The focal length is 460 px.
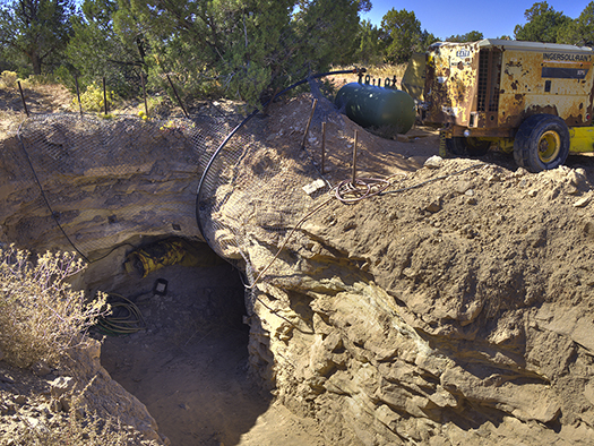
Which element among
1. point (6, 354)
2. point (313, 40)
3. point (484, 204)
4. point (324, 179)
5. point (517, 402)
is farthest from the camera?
point (313, 40)

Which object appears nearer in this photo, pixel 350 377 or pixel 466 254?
pixel 466 254

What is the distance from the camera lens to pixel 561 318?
4426 mm

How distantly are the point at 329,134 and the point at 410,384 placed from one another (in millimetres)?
4529

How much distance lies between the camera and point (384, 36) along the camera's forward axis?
19733 millimetres

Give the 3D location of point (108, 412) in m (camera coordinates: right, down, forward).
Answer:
(-1.57, 1.57, 3.86)

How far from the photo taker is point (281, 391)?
23.1ft

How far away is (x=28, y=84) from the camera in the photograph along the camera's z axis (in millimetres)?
11966

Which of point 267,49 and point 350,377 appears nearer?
point 350,377

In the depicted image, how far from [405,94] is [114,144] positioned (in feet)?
19.0

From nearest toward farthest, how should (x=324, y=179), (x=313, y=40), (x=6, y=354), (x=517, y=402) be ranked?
(x=6, y=354) → (x=517, y=402) → (x=324, y=179) → (x=313, y=40)

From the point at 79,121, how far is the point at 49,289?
4866 mm

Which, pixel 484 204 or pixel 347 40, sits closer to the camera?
pixel 484 204

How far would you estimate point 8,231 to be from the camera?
7101 millimetres

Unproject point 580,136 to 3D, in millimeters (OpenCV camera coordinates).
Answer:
(5362, -1640, 8823)

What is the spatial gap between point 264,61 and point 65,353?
6184 mm

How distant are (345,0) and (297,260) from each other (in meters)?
5.63

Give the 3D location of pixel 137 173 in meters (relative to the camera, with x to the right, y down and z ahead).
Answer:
(-2.80, -0.87, 8.11)

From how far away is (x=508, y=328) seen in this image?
4.60 meters

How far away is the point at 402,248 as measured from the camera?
5361mm

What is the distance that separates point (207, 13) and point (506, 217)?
646cm

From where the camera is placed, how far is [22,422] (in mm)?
3083

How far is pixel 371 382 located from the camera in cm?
565
